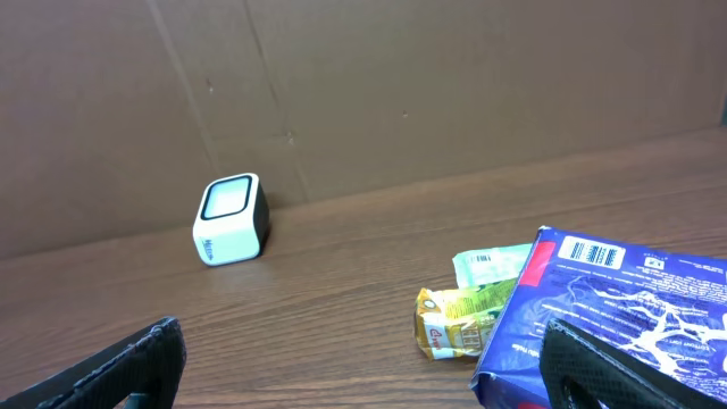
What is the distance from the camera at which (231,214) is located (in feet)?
1.714

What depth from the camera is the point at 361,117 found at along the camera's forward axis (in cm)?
59.8

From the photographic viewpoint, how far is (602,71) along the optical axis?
539 mm

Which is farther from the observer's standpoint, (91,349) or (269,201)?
(269,201)

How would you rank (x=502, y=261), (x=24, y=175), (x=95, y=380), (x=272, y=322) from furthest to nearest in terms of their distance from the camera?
(x=24, y=175)
(x=272, y=322)
(x=502, y=261)
(x=95, y=380)

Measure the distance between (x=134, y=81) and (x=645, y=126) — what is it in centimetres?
82.0

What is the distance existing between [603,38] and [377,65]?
1.062ft

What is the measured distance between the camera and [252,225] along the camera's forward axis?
0.510m

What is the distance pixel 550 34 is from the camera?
1.716 feet

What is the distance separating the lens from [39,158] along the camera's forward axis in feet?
2.219

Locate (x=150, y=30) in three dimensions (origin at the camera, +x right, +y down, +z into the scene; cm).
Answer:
(-32.2, -26.6, 56.2)

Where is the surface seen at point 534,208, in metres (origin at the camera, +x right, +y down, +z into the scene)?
(0.226, 0.007, 0.475)

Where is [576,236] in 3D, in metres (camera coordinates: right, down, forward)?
(0.137, 0.022, 0.232)

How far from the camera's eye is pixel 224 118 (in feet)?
2.021

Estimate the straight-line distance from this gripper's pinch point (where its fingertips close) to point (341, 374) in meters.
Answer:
0.246

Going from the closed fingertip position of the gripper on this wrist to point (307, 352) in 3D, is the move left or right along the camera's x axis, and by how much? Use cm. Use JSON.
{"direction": "left", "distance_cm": 4.9}

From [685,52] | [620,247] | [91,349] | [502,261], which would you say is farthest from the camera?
[685,52]

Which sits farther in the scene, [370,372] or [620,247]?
[370,372]

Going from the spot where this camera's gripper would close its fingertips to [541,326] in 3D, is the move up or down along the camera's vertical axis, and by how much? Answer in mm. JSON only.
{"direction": "down", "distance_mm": 31}

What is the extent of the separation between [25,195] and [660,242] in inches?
40.06

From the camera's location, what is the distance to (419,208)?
546 mm

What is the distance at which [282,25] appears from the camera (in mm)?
547

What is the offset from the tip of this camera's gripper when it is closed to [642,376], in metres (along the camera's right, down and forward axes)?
(0.050, -0.004, -0.031)

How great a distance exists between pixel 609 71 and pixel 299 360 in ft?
1.900

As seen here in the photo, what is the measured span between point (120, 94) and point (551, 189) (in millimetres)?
692

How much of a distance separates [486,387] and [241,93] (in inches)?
21.71

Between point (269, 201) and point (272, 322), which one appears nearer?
point (272, 322)
